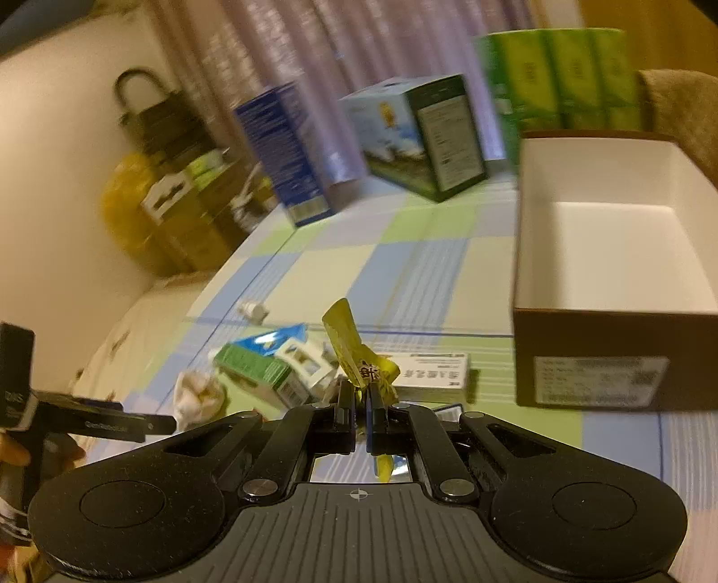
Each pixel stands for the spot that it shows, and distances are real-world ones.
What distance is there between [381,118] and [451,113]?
129mm

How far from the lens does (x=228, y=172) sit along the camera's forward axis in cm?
129.8

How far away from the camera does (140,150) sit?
1430 millimetres

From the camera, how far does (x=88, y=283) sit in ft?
4.34

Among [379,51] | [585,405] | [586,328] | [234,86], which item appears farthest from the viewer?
[234,86]

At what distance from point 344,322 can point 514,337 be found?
0.420ft

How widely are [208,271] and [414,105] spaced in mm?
1218

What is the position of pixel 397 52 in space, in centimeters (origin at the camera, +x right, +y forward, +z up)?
(17.0, 112.1, 111.0)

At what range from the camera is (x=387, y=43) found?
1099mm

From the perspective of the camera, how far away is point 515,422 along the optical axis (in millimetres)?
249

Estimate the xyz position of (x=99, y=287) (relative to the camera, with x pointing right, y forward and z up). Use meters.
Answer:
(-1.355, 1.379, 0.126)

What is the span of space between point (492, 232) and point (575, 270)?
141 millimetres

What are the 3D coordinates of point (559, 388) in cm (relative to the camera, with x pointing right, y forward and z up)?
(15.3, 21.8, -5.9)

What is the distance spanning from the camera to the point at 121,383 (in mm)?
1063

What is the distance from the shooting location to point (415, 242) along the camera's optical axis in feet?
1.60

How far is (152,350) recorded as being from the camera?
3.709 ft

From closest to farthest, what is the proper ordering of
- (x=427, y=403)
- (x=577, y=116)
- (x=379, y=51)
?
(x=427, y=403), (x=577, y=116), (x=379, y=51)

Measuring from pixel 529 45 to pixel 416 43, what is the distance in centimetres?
108.5

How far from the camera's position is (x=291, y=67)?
129.6 centimetres

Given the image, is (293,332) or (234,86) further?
(234,86)

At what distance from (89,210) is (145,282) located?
0.53m

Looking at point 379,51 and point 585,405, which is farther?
point 379,51

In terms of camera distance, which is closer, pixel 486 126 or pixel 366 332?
pixel 366 332
